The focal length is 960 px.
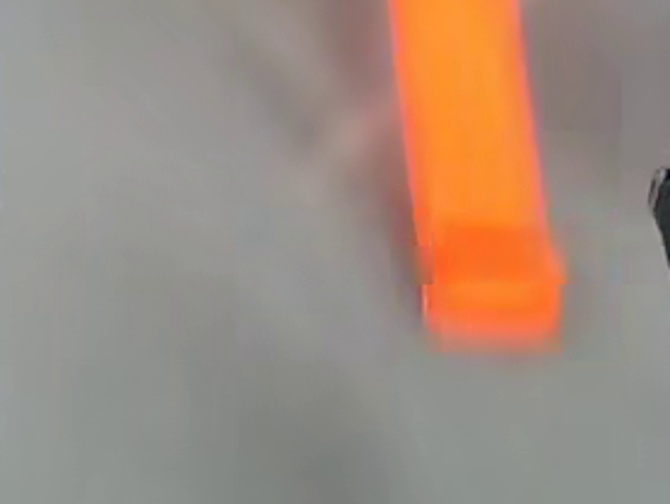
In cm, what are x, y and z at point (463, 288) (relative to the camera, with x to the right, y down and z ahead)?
(2.3, 0.6, 18.0)

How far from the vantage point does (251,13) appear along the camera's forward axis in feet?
0.764

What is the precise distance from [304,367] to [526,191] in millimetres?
61

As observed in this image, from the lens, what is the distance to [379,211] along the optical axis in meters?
0.195

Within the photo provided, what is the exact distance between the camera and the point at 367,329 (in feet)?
0.558

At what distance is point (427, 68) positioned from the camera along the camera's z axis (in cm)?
20.2

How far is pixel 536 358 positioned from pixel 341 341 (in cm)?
3.7

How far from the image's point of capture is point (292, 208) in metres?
0.186

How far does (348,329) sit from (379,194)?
0.040 metres

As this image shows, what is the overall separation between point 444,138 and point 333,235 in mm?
31

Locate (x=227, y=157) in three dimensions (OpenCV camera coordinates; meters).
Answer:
(-0.022, -0.019, 0.192)

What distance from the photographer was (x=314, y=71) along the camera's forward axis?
224 mm

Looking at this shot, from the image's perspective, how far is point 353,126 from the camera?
213mm

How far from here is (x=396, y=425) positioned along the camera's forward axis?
15.7 cm

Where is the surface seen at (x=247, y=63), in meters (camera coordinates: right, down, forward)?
(-0.020, -0.044, 0.217)

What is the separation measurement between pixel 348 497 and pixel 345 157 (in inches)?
3.21

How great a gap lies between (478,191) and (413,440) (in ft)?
0.177

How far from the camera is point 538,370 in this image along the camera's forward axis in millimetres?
175
